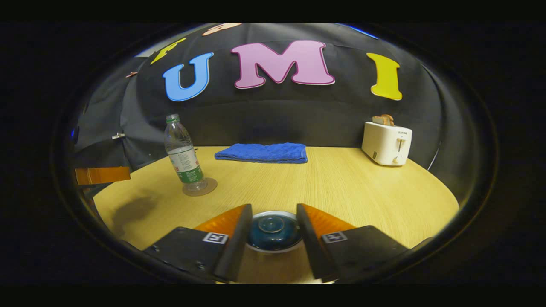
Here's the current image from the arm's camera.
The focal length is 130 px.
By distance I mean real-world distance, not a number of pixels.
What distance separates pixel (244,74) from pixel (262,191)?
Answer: about 44.7 centimetres
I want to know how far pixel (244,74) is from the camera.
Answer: about 34.0 centimetres
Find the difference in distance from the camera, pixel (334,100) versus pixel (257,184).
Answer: about 6.8 centimetres
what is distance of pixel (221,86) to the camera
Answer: about 38.4 centimetres
